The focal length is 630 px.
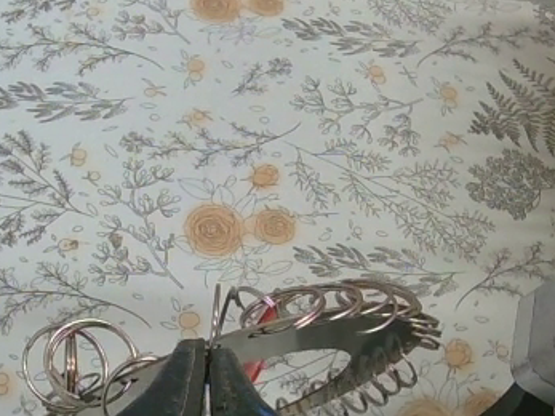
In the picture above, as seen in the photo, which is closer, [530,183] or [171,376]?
[171,376]

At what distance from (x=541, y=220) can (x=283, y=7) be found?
25.6 centimetres

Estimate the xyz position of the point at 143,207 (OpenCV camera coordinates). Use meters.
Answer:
(-0.090, 0.000, 0.416)

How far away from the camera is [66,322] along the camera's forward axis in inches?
14.45

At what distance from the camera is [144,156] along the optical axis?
437 mm

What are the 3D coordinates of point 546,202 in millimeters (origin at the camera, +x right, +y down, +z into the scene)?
(191, -3, 471)

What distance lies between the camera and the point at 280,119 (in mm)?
471

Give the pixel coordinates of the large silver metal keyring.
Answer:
(346, 328)

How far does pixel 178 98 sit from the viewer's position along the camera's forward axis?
466mm

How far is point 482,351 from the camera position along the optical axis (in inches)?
15.90

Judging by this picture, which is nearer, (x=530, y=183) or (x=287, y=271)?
(x=287, y=271)

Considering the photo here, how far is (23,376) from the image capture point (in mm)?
347

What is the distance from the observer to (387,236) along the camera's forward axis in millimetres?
435

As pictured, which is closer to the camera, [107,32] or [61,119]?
[61,119]

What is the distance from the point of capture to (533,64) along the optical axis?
53.8 cm

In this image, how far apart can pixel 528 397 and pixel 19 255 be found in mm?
298

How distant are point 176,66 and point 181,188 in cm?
10.7

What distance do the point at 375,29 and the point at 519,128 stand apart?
0.136 metres
